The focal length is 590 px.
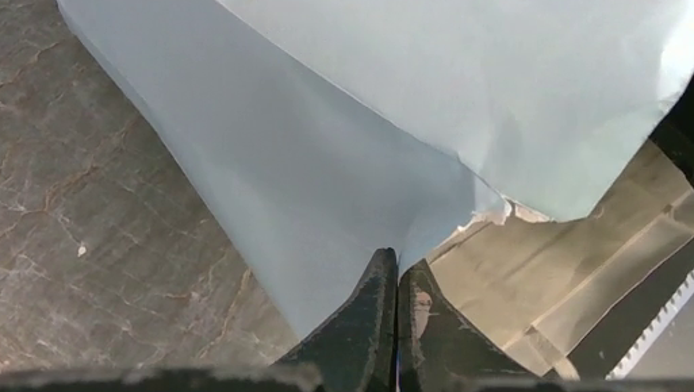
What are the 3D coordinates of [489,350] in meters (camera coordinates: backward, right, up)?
(-0.082, 0.020, -0.022)

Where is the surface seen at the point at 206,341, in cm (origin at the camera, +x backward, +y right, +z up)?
(-31.8, -7.3, -7.7)

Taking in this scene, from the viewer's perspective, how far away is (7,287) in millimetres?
287

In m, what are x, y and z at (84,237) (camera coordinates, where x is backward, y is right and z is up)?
(-0.300, -0.127, -0.020)

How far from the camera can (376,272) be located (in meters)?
0.121

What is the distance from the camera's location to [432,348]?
0.084 m

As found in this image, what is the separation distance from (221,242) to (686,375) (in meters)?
0.402

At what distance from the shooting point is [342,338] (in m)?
0.089

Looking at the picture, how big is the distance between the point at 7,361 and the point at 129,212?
0.085 meters

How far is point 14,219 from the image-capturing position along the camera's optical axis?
0.951ft

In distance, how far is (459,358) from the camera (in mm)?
79

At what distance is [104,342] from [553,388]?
30.4 cm

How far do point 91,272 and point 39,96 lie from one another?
0.292 ft

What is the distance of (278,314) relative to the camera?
333 millimetres

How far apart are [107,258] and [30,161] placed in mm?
58

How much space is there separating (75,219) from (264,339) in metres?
0.115

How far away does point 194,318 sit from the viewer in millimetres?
317

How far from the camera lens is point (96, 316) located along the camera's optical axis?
11.81 inches
